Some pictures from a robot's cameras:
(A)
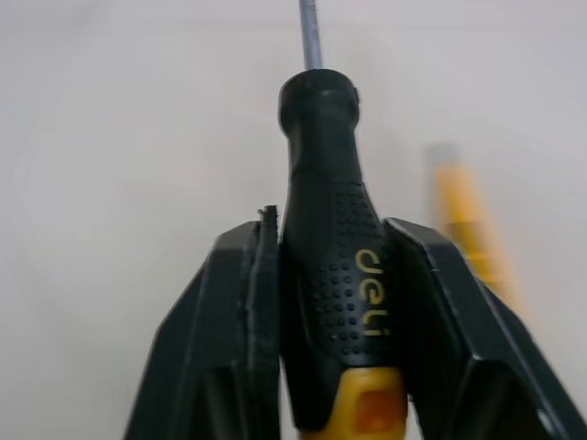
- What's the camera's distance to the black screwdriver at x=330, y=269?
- 2.9 inches
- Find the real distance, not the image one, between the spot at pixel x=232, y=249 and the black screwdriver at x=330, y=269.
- 0.7 inches
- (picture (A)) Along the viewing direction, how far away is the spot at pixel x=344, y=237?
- 3.1 inches
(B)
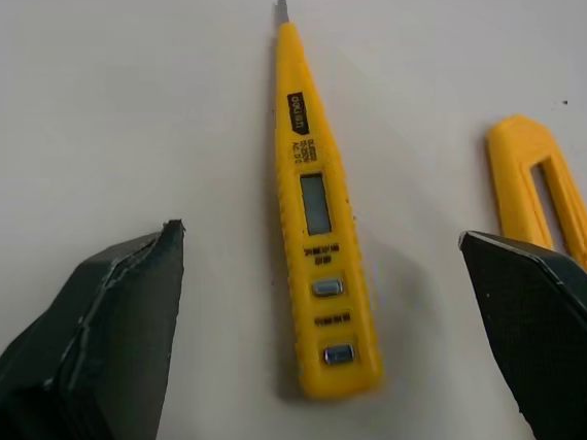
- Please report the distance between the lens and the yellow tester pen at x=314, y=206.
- 3.9 inches
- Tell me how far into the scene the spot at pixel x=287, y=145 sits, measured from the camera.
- 4.2 inches
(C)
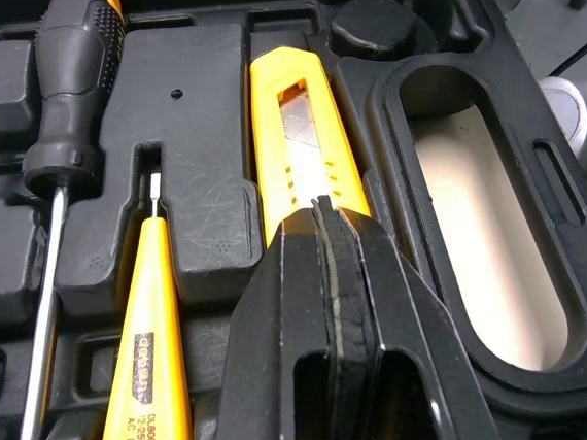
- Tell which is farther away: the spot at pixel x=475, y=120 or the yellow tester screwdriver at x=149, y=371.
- the spot at pixel x=475, y=120
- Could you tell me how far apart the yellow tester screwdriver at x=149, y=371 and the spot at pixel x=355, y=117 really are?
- 3.4 inches
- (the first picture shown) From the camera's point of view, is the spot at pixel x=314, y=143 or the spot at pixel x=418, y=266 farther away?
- the spot at pixel x=314, y=143
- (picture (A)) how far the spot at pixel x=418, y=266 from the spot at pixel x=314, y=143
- 1.6 inches
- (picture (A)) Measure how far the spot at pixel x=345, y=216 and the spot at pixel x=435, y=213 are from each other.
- 4.0 inches
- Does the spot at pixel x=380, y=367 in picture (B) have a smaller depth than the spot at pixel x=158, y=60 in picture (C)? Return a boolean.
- true
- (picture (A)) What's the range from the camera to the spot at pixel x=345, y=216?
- 3.2 inches
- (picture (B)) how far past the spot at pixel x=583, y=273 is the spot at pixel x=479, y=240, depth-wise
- 0.9 inches
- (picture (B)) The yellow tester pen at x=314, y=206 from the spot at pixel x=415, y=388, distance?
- 1.9 inches
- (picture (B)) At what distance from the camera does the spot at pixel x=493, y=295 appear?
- 3.3 inches
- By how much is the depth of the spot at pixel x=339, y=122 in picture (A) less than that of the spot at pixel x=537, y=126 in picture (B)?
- 1.3 inches
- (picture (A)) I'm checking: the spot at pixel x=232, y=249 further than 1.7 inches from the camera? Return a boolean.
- true
